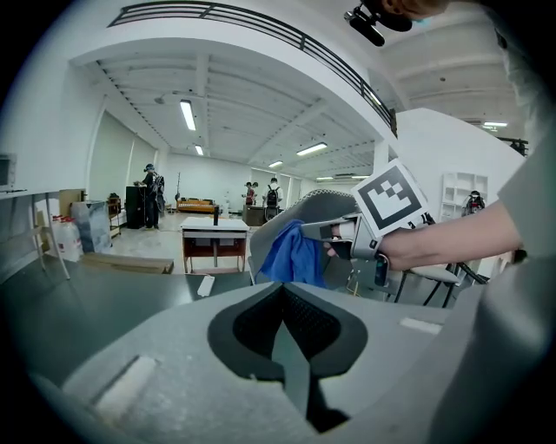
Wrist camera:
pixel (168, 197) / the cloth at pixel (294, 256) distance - 6.15 metres
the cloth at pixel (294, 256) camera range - 0.24 metres
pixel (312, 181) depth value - 5.81 metres
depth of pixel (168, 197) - 4.29 metres
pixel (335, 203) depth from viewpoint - 0.30 metres
